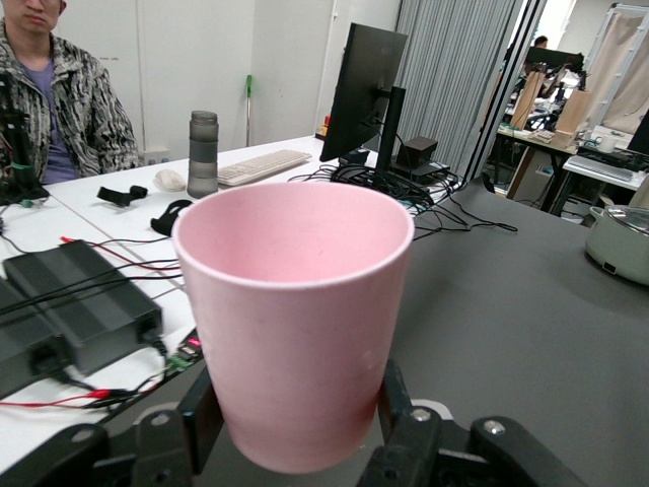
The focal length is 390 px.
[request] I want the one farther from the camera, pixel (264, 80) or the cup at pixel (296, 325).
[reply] pixel (264, 80)
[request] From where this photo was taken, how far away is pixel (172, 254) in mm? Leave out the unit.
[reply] 787
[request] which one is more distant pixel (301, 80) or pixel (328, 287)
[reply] pixel (301, 80)
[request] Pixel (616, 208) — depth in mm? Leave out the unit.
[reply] 1063
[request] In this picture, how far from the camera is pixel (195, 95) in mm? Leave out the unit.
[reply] 2366
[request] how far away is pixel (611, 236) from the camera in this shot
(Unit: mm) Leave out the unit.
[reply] 1016
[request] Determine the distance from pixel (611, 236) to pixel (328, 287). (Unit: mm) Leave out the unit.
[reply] 1186
